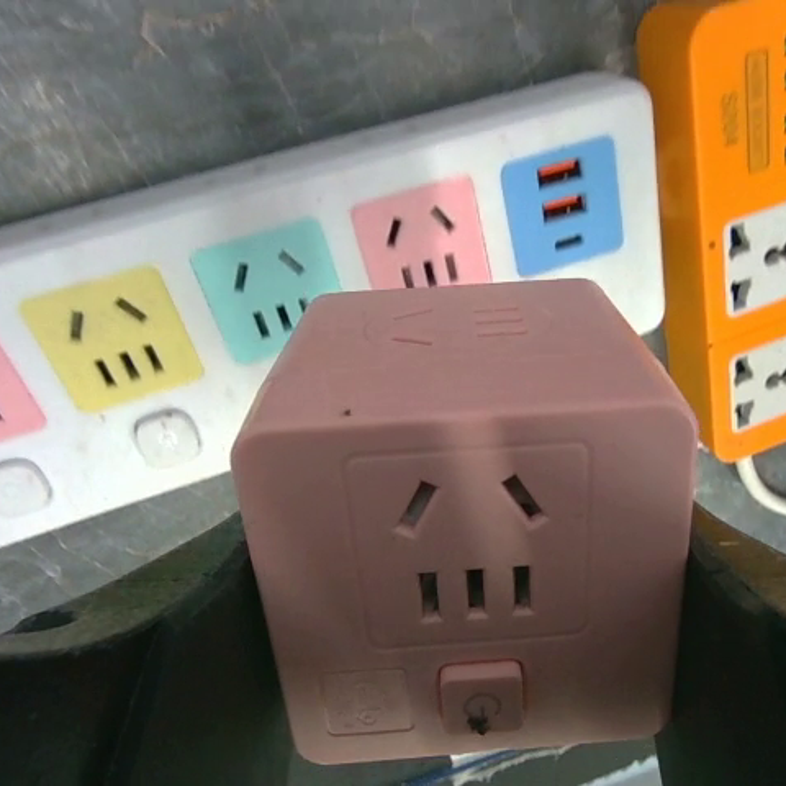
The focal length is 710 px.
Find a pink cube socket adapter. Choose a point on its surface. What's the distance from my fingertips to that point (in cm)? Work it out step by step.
Where the fingertips would meet: pixel (475, 484), depth: about 14.9 cm
Pink cube socket adapter: pixel (465, 446), depth: about 8.9 cm
Forward = object depth - fingertip depth = 8.9 - 14.9 = -6.0 cm
Right of the fingertips: about 0.0 cm
Down from the fingertips: about -1.2 cm
Distance = sqrt(forward^2 + right^2 + down^2) = sqrt((-6.0)^2 + 0.0^2 + (-1.2)^2) = 6.1 cm
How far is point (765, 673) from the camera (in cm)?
7.5
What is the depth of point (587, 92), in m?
0.190
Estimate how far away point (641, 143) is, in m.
0.199
